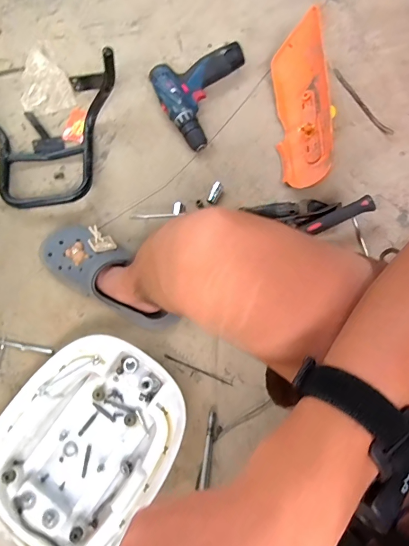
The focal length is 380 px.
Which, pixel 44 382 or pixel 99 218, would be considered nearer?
pixel 44 382

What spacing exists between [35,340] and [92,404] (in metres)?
0.154

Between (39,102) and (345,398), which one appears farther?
(39,102)

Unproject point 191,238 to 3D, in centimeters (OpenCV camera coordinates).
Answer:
(-0.9, -2.4, 25.5)

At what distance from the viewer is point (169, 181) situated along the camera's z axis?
28.73 inches

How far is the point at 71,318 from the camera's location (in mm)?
677

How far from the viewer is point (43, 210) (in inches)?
28.10

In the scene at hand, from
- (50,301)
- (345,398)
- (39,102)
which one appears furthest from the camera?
(39,102)

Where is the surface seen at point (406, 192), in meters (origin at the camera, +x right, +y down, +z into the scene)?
(0.382, -0.153, 0.713)

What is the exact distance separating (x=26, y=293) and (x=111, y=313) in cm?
16.4

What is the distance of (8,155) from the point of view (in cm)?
72.0

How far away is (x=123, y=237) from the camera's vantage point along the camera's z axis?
703mm

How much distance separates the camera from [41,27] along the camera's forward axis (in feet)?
2.609

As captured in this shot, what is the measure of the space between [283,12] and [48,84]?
50.9cm

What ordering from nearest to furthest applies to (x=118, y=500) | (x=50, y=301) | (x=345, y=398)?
(x=345, y=398) → (x=118, y=500) → (x=50, y=301)

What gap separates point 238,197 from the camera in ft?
2.365

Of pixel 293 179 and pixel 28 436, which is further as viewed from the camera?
pixel 293 179

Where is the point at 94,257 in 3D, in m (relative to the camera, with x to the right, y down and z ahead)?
(-0.183, -0.026, 0.627)

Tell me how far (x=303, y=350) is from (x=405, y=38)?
829 mm

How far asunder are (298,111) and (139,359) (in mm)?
558

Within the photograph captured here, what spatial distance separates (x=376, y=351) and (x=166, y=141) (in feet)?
2.096

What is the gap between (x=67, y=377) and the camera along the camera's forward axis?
63.3cm

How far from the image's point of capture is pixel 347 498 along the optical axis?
184 mm
